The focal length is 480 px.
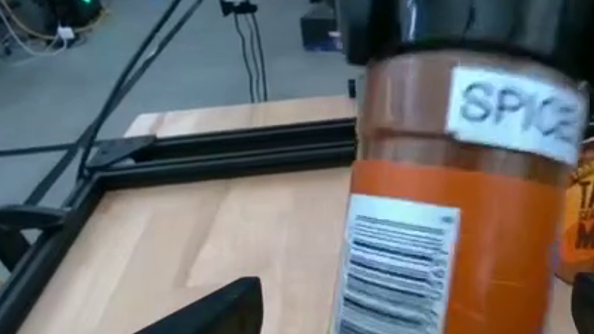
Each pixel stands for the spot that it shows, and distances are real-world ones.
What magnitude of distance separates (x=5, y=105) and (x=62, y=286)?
10.684 ft

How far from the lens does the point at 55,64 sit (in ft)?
12.48

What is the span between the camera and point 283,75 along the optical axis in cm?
299.1

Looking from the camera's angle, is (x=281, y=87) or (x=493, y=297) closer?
(x=493, y=297)

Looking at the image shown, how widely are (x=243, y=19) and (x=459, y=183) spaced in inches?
39.79

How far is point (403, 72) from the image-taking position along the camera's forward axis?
3.18 inches

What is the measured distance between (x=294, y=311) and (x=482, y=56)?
0.31 m

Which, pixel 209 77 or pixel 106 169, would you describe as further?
pixel 209 77

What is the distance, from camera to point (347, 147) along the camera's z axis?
19.94 inches

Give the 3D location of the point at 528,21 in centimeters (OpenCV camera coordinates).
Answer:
(3.7, -2.4, 7.4)

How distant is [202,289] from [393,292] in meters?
0.34

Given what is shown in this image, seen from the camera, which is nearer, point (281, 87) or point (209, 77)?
point (281, 87)

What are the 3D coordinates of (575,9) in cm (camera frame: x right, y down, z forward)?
(4.7, -2.7, 7.7)

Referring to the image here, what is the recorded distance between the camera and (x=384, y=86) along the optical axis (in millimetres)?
84

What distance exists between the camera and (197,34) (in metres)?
3.91

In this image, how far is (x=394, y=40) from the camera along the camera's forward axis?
8.5 cm

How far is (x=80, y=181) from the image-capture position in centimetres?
52.9

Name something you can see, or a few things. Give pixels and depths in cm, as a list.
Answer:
- spice bottle (433, 290): 7.3 cm
